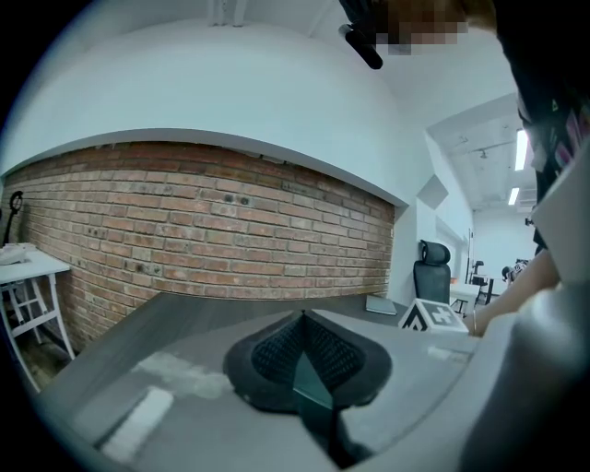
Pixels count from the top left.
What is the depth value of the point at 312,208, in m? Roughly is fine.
0.70 m.
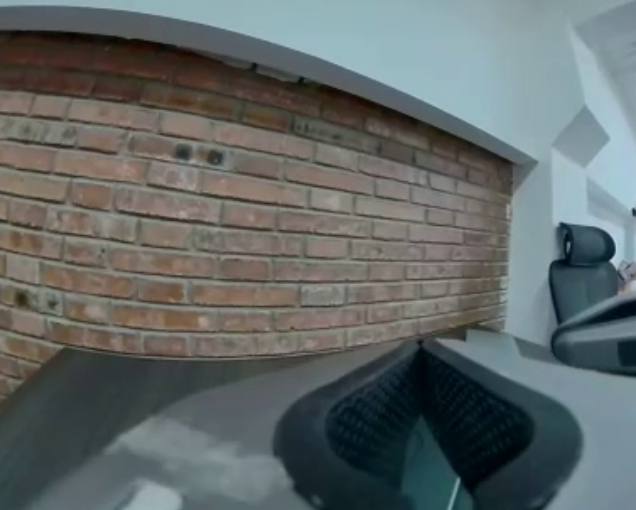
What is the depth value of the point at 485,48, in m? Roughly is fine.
0.54 m.
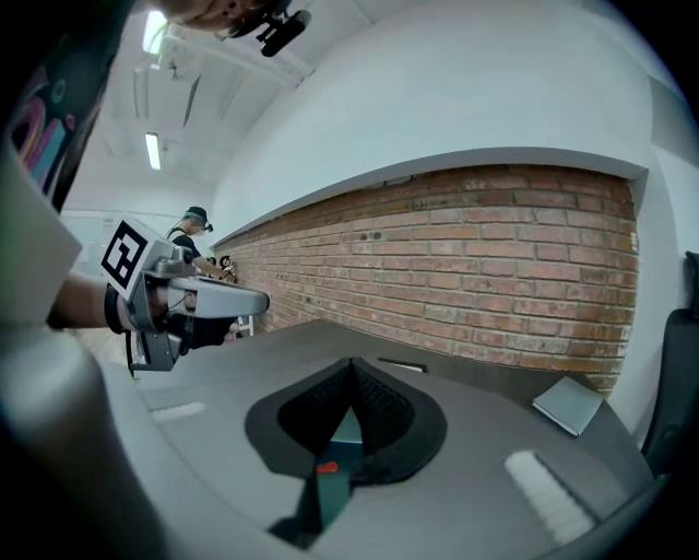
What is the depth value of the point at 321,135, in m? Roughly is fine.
0.72 m.
